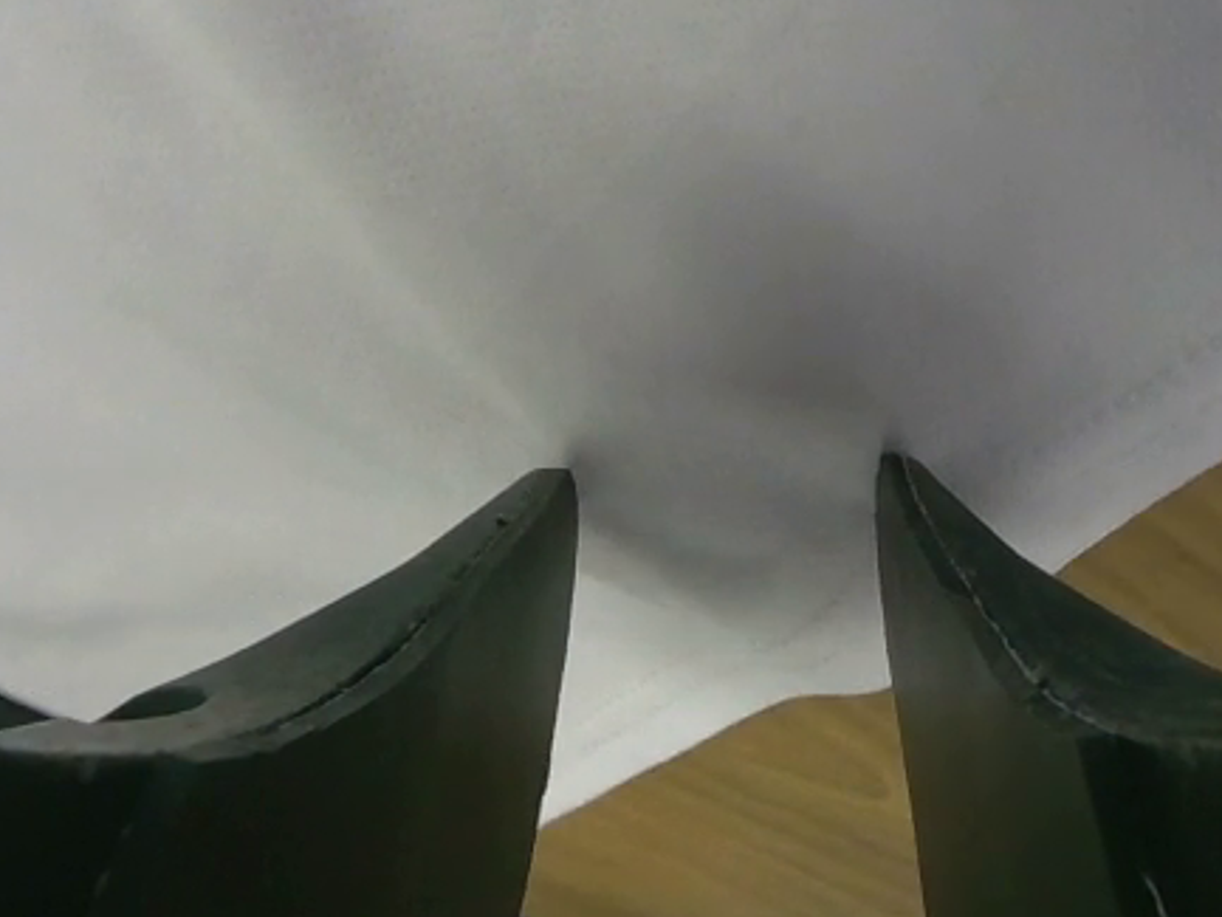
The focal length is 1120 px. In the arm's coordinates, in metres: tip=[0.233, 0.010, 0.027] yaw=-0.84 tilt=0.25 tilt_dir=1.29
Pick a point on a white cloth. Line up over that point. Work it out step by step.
White cloth: at (421, 77)
Going straight down, the gripper lands at: (727, 464)
Gap right in the picture ≈ -0.031 m
Gap up in the picture ≈ 0.057 m
Picture right, in the arm's axes = (cos(yaw), sin(yaw)) = (cos(-0.84), sin(-0.84)) = (0.667, -0.745)
Picture up, in the arm's axes = (-sin(yaw), cos(yaw)) = (0.745, 0.667)
Move = gap right × picture right + gap up × picture up = -0.031 × (0.667, -0.745) + 0.057 × (0.745, 0.667) = (0.022, 0.061) m
New position = tip + move = (0.233, 0.010) + (0.022, 0.061) = (0.255, 0.071) m
Length of the move = √(0.022² + 0.061²) = 0.065 m
Already lined up (within 0.02 m)? 0.065 ≥ 0.02, so no
